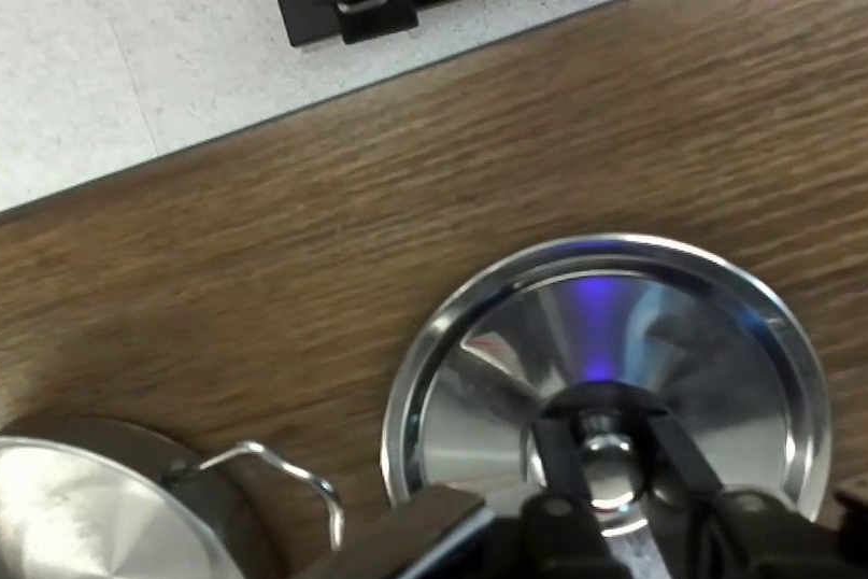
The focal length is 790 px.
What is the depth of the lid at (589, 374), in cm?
17.3
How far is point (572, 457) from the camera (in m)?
0.152
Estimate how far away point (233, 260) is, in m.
0.175
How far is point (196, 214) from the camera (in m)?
0.173
